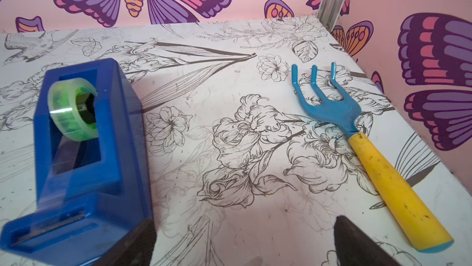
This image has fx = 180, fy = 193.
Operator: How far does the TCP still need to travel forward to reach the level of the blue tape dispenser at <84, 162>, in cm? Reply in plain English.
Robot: It's 4.3 centimeters.
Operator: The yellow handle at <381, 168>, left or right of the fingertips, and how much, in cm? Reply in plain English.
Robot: Looks like 12.7 centimeters right.
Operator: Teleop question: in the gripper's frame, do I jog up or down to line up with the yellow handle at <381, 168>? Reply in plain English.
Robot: Shift down.
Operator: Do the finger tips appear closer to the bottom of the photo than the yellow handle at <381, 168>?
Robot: Yes.
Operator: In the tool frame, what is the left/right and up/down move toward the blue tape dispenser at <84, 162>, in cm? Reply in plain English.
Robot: About 11.7 centimeters left and 0.7 centimeters up.
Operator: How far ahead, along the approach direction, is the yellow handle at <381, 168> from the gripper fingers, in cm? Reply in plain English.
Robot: Around 7.3 centimeters to go.
